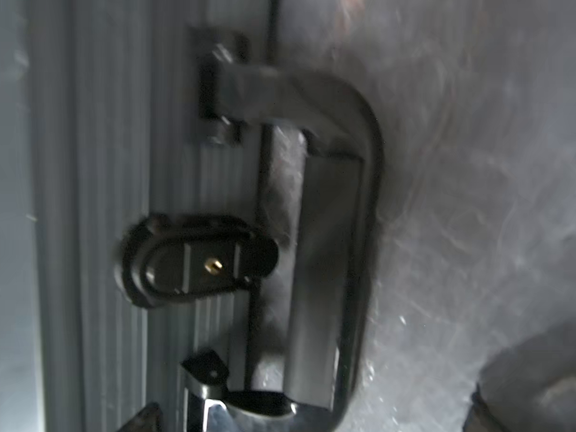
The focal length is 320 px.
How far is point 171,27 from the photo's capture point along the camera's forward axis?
4.49 inches

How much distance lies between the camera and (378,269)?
12.0cm

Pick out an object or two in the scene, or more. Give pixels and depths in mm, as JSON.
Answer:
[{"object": "latch", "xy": [195, 258], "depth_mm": 122}]

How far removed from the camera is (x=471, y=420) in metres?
0.09

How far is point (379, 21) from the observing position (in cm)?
11.7

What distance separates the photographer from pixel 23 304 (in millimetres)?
101

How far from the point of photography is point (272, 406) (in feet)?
0.42

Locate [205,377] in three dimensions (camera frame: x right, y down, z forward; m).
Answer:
(-0.033, 0.062, 0.132)

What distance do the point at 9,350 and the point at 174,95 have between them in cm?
8.9

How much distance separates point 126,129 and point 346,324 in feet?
0.31

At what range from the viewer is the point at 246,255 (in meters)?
0.14

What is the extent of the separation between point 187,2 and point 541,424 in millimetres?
167

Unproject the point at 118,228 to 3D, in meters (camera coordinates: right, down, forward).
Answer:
(-0.055, 0.004, 0.112)

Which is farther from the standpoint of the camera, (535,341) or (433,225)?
(433,225)

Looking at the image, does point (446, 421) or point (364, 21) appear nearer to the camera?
point (446, 421)

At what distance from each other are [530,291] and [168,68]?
0.13 metres

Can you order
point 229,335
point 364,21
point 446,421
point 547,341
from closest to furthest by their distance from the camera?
point 547,341, point 446,421, point 364,21, point 229,335

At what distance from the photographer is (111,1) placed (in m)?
0.10
